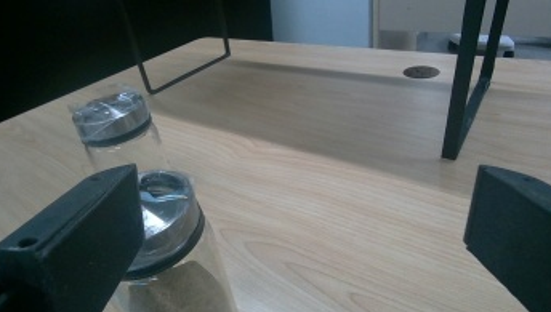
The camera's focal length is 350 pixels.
Answer this for the image: the spot at (297,156) closer to the camera than the spot at (66,20)?
Yep
What distance is the spot at (10,191) from the camera at? No need to be exact.
Roughly 45 centimeters
whether the spot at (77,253) is farther from the viewer than the spot at (338,181)
Nope
The spot at (140,85) vs the spot at (233,154), which is nearer the lens?
The spot at (233,154)
Give the 3D distance separating the spot at (297,156) and the spot at (77,253). No need to be exact.
Roughly 38 centimeters
